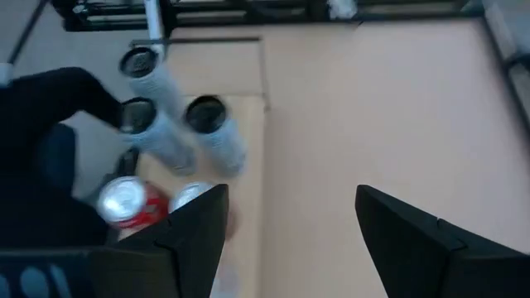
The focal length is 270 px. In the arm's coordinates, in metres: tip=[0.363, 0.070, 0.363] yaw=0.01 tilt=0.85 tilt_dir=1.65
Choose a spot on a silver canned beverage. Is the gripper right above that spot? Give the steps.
Silver canned beverage: pixel (210, 122)
Where the gripper would land: (291, 268)
Gap right in the picture ≈ -0.087 m
Gap up in the picture ≈ 0.137 m
Picture right, in the arm's axes = (cos(yaw), sin(yaw)) = (cos(0.01), sin(0.01)) = (1.000, 0.010)
Picture up, in the arm's axes = (-sin(yaw), cos(yaw)) = (-0.010, 1.000)
Move = gap right × picture right + gap up × picture up = -0.087 × (1.000, 0.010) + 0.137 × (-0.010, 1.000) = (-0.088, 0.136) m
Target = tip + move = (0.363, 0.070) + (-0.088, 0.136) = (0.275, 0.206) m
Length of the move = √((-0.088)² + 0.136²) = 0.162 m
Lined up (within 0.02 m)? 0.162 ≥ 0.02, so no
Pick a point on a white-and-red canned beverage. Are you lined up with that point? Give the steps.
White-and-red canned beverage: pixel (133, 202)
Where the gripper would land: (291, 268)
Gap right in the picture ≈ -0.164 m
Gap up in the picture ≈ 0.049 m
Picture right, in the arm's axes = (cos(yaw), sin(yaw)) = (cos(0.01), sin(0.01)) = (1.000, 0.010)
Picture up, in the arm's axes = (-sin(yaw), cos(yaw)) = (-0.010, 1.000)
Move = gap right × picture right + gap up × picture up = -0.164 × (1.000, 0.010) + 0.049 × (-0.010, 1.000) = (-0.164, 0.047) m
Target = tip + move = (0.363, 0.070) + (-0.164, 0.047) = (0.199, 0.117) m
Length of the move = √((-0.164)² + 0.047²) = 0.171 m
Lined up (within 0.02 m)? 0.171 ≥ 0.02, so no
